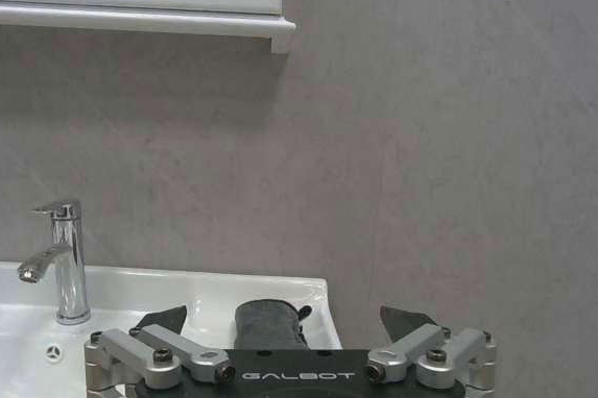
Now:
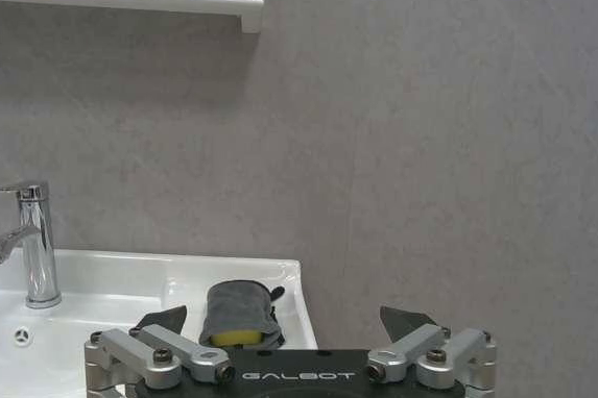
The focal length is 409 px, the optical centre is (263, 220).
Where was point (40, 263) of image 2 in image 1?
[71, 279]
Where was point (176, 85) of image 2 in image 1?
[205, 106]
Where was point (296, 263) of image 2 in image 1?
[323, 281]
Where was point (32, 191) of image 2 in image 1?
[66, 210]
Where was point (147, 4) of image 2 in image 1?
[180, 29]
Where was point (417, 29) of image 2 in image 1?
[446, 49]
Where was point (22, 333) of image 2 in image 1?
[53, 350]
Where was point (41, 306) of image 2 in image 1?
[71, 323]
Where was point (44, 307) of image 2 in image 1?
[74, 324]
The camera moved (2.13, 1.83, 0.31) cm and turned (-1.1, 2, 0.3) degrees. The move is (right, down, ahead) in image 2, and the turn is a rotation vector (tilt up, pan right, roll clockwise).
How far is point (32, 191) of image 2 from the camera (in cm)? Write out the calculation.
Match in image 1: (66, 210)
Lens distortion: small
Without the rotation = (66, 210) rotated by (1.1, -2, -0.3) degrees = (48, 203)
Parallax in x = 48 − 32 = 16 px
Pixels from centre = 48 − 263 = -215 px
Depth = (focal length × move right − pixels from centre × move ahead) / parallax = (409 × 2.13 − (-215) × 0.31) / 16 = (871.17 − (-66.65)) / 16 = 937.82 / 16 = 58.6 cm
